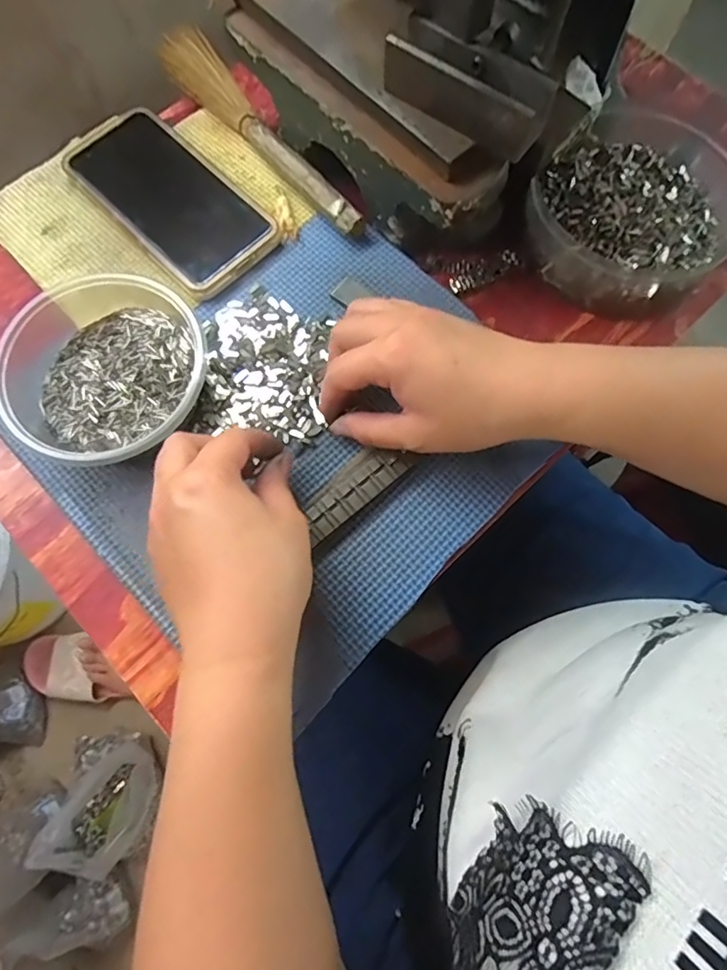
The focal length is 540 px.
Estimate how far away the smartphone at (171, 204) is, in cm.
37.2
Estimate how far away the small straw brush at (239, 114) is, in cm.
38.7
